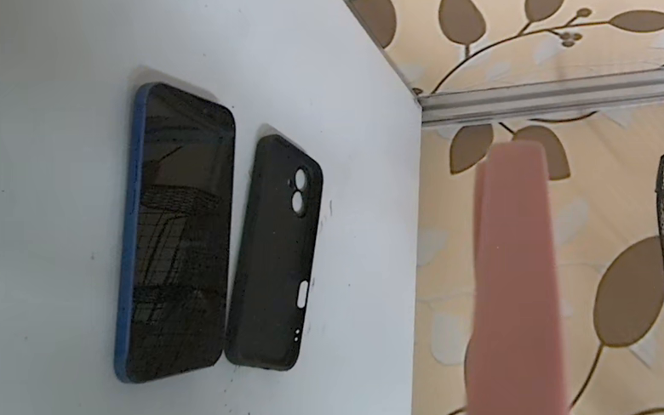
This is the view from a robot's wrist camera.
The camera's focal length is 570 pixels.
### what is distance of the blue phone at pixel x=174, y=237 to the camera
It's roughly 36.4 centimeters from the lens.

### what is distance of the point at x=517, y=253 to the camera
It's roughly 7.9 centimeters from the lens.

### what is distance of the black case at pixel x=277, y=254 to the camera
It's roughly 44.9 centimeters from the lens.

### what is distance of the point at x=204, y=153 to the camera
It's roughly 38.5 centimeters from the lens.

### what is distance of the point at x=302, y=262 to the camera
It's roughly 48.1 centimeters from the lens.

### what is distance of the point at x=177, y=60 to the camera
It's roughly 38.2 centimeters from the lens.

